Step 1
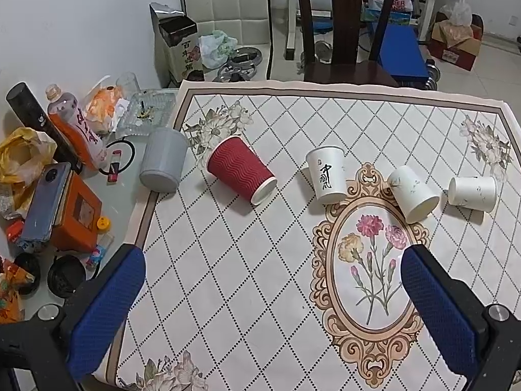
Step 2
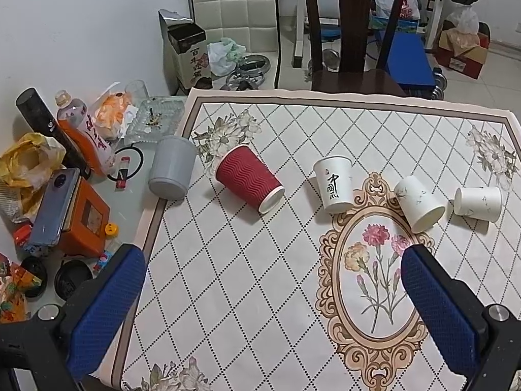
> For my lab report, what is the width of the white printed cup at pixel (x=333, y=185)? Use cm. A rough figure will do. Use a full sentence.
Edge to edge, the white printed cup at pixel (x=333, y=185) spans 6 centimetres.
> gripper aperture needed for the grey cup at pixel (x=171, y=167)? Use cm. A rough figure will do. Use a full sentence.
The width of the grey cup at pixel (x=171, y=167) is 8 centimetres.
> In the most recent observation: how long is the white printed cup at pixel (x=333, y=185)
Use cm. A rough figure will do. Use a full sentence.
The length of the white printed cup at pixel (x=333, y=185) is about 10 centimetres.
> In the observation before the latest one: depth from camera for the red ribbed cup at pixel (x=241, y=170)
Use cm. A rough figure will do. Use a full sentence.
The estimated depth of the red ribbed cup at pixel (x=241, y=170) from the camera is 53 centimetres.
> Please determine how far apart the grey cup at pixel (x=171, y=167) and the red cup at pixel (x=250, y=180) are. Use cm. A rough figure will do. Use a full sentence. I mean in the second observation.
A string stretched from the grey cup at pixel (x=171, y=167) to the red cup at pixel (x=250, y=180) would measure 15 centimetres.
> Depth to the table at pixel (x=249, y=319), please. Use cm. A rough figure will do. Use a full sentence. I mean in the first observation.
The distance from the camera to the table at pixel (x=249, y=319) is 44 centimetres.
